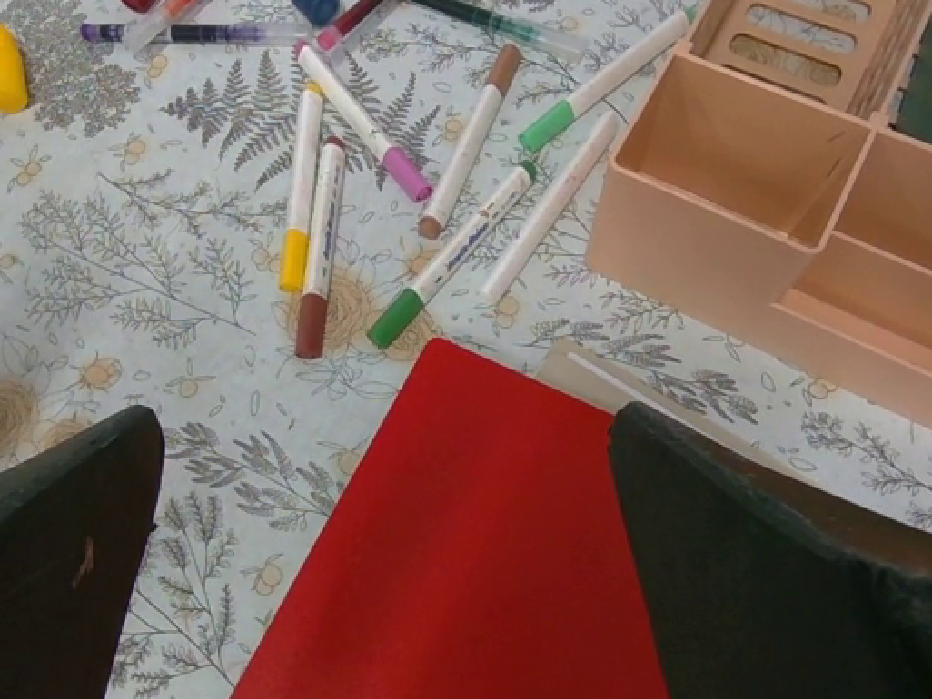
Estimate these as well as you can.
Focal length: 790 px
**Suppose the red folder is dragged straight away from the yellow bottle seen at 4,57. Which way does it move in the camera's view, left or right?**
right

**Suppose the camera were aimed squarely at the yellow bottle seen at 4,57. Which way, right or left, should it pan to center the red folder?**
right

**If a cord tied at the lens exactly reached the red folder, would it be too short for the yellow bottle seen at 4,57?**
yes

